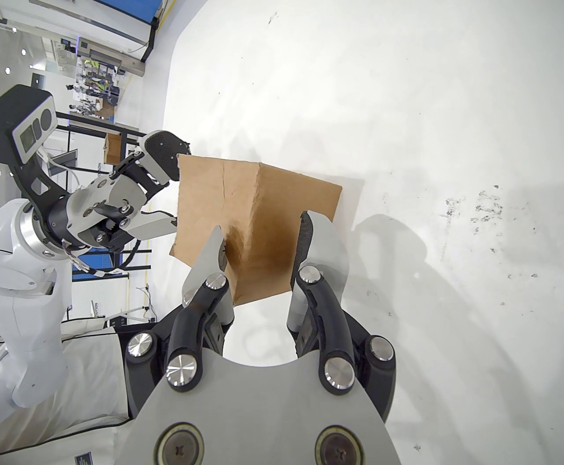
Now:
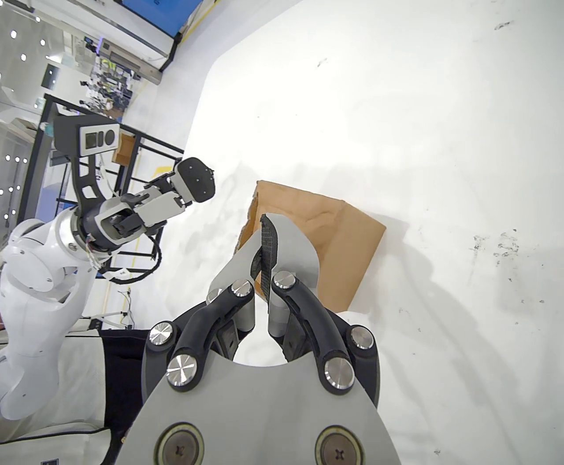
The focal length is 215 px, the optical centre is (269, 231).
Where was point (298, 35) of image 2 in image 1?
out of view
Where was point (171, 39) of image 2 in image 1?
[148, 25]
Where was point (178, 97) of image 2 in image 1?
[163, 86]
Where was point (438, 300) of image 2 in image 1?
[407, 280]
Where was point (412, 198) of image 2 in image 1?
[372, 159]
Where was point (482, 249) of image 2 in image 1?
[456, 214]
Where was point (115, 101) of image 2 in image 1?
[104, 100]
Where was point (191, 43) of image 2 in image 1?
[168, 26]
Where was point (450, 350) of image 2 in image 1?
[423, 339]
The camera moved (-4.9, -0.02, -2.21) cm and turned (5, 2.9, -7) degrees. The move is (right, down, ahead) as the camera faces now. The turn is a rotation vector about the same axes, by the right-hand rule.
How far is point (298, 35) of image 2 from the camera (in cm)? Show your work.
In image 1: out of view, so can't triangulate
Depth by eye ≈ 29.0 cm
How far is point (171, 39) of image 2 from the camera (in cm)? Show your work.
In image 1: (148, 25)
Lens distortion: too large to triangulate
Depth by eye ≈ 326.9 cm
